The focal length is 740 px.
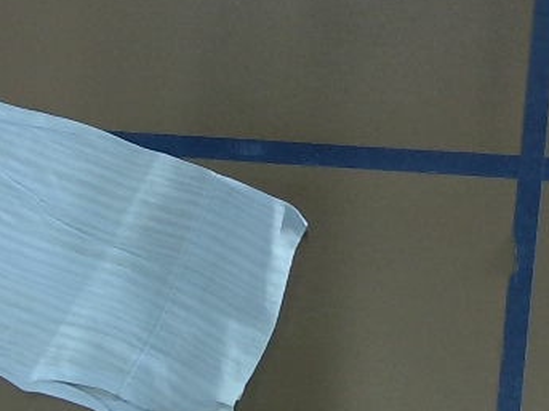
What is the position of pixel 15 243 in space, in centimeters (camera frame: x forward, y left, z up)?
(34.5, 12.1, -1.8)

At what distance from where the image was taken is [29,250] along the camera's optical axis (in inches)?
13.55

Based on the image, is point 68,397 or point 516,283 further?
point 68,397

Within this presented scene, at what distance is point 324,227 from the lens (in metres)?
0.33

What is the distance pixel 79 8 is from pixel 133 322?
0.477ft

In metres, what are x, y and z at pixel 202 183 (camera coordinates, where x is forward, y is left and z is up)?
(0.334, 0.032, 0.010)

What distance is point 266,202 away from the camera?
32.3cm

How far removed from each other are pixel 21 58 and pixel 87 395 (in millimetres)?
159

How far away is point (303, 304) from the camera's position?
1.089 ft

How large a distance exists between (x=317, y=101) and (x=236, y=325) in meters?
0.11

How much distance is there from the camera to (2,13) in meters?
0.35

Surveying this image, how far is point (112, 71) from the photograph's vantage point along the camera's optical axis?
34.2 cm

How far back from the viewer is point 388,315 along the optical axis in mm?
325

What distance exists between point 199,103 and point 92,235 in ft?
0.26

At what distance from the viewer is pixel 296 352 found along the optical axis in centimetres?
33.2

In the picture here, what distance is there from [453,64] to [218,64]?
103 millimetres

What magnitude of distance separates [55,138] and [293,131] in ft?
0.36

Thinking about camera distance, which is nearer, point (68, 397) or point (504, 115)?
point (504, 115)

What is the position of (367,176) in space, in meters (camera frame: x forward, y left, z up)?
(0.326, -0.041, 0.013)

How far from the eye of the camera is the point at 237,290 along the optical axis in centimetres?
32.7
